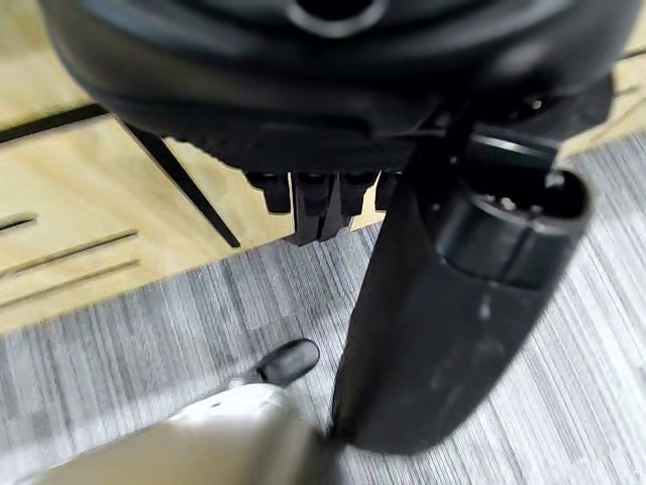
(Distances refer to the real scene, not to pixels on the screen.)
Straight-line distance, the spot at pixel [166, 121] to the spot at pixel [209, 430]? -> 3.6 inches
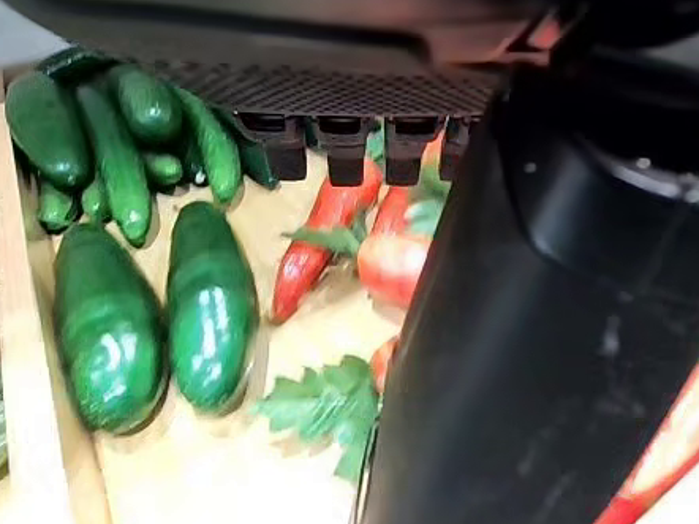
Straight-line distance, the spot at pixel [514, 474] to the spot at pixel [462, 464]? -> 0.3 inches
